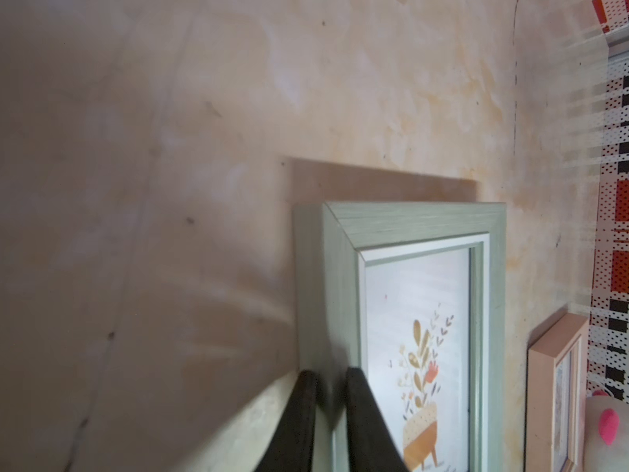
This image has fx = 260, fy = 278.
Question: What's the distance to the point at (467, 138) from the camera position?
A. 114 millimetres
B. 169 millimetres
Answer: B

Question: How far off is the point at (33, 340) from whoever took this picture?
A. 65 millimetres
B. 121 millimetres
Answer: A

Question: Guess how far the point at (549, 342) is from the lens.
A. 568 millimetres
B. 271 millimetres
Answer: B

Question: Is it more than 100 millimetres from the camera to the point at (553, 48)?
A. No
B. Yes
Answer: B

Question: What's the 3D distance the point at (467, 138) to the point at (549, 342)?
A. 480 millimetres
B. 247 millimetres
Answer: B

